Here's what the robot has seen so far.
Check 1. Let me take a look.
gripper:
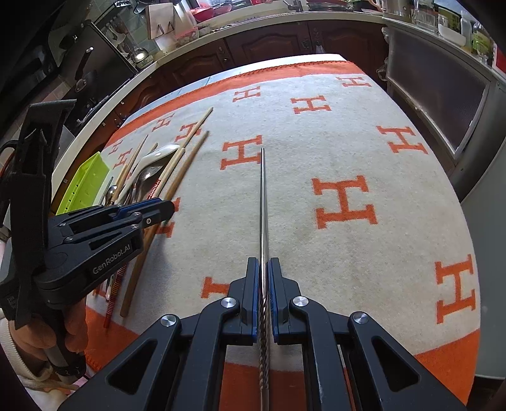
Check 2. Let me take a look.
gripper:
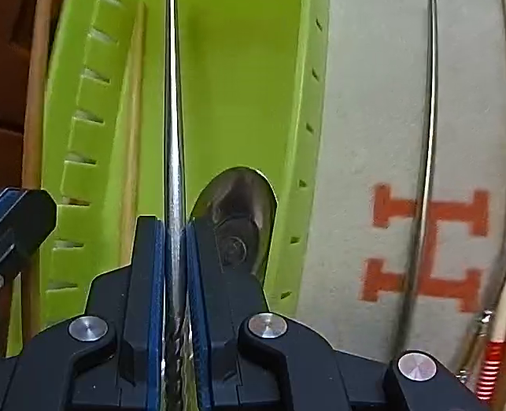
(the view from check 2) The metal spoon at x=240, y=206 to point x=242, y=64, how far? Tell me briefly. Somewhere around 8 centimetres.
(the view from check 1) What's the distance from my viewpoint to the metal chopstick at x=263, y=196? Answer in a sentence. That's 16 centimetres.
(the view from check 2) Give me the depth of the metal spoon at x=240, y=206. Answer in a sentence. The depth is 18 centimetres.
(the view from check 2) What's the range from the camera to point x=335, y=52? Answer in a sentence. I'd estimate 20 centimetres.
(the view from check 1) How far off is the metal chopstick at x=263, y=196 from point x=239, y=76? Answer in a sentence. They're about 33 centimetres apart.
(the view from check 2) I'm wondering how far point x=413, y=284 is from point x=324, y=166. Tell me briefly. Around 6 centimetres.
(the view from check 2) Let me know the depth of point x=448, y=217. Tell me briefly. About 18 centimetres from the camera.
